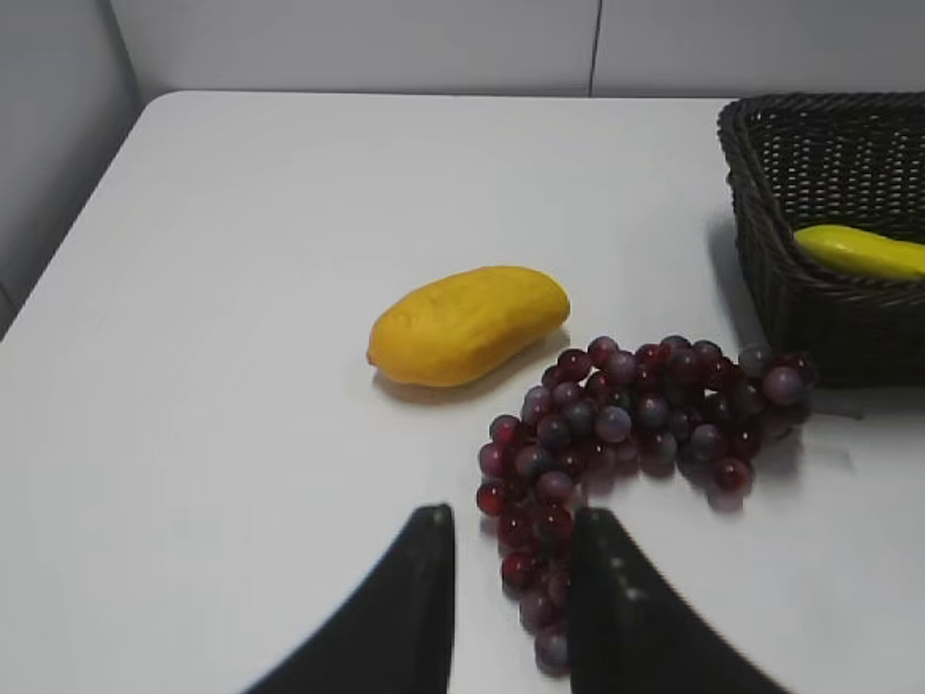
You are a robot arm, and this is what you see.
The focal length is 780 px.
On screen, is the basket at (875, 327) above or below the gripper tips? above
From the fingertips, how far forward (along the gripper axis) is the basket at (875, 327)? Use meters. 0.285 meters
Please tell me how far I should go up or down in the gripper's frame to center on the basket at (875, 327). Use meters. 0.056 meters down
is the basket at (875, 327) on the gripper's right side yes
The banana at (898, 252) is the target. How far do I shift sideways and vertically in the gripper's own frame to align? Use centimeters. 24.0 centimeters to the right / 3.7 centimeters down
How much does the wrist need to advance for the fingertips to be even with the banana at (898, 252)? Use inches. 14.5 inches
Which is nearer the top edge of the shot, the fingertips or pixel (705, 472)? pixel (705, 472)
